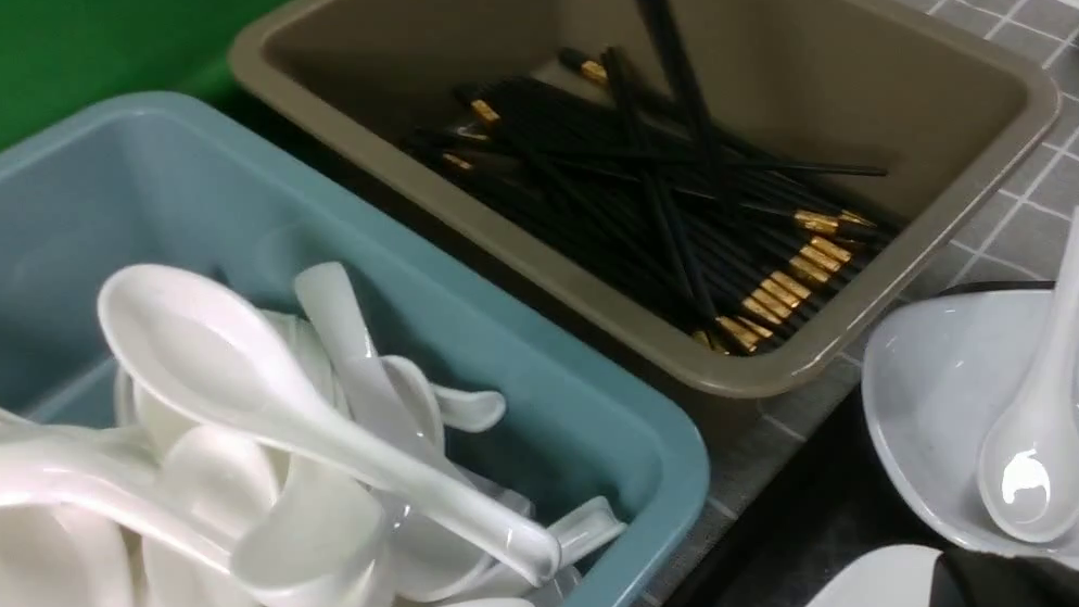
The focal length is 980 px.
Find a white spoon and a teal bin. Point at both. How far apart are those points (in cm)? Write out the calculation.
White spoon: pixel (197, 346), depth ≈ 30.7 cm
Teal bin: pixel (149, 184), depth ≈ 40.6 cm
Gap across the image ≈ 9.4 cm
Depth gap = 40.6 − 30.7 = 9.9 cm
Distance = √(gap across the image² + depth gap²) = √(9.4² + 9.9²) = 13.7 cm
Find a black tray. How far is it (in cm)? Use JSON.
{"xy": [829, 511], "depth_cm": 37.2}
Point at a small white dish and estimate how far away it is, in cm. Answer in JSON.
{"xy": [950, 346], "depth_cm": 40.4}
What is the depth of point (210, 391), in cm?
30.9
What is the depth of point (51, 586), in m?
0.285
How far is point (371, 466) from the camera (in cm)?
29.5
